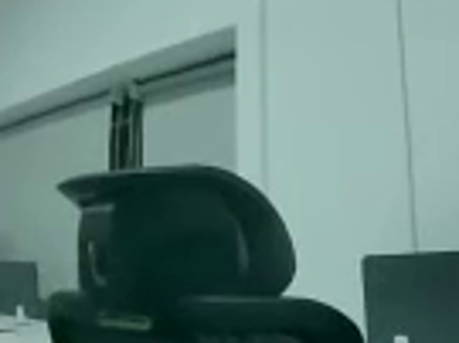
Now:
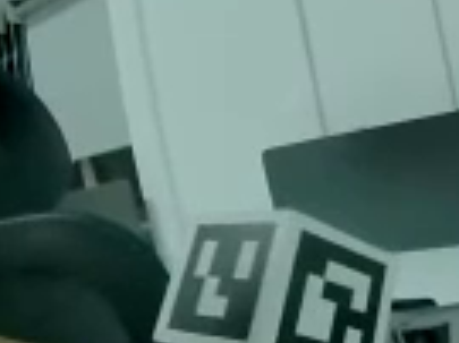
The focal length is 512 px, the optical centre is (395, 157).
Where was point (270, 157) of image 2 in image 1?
[368, 263]
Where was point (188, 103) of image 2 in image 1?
[296, 203]
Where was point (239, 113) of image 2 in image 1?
[343, 220]
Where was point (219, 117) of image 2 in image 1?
[325, 220]
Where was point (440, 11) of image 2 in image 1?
out of view
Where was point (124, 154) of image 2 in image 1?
hidden
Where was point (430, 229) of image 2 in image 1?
out of view
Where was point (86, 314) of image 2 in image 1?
out of view
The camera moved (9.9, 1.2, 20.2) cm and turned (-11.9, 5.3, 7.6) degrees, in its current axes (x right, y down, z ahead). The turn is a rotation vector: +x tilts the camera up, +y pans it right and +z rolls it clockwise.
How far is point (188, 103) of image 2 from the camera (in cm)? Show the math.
In image 1: (296, 203)
Lens distortion: too large to triangulate
Depth by eye ~ 125.6 cm
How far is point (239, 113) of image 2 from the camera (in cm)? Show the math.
In image 1: (343, 220)
Lens distortion: small
With the camera's turn undone = (343, 220) rotated by (11.9, -5.3, -7.6) degrees = (297, 123)
Disparity in x = 297 - 239 = 58 px
Pixels from centre = 297 - 395 = -98 px
Depth = (focal length * move right - pixels from centre * move ahead) / disparity = (512 * 9.9 - (-98) * 20.2) / 58 = (5068.8 - (-1979.6)) / 58 = 7048.4 / 58 = 121.5 cm
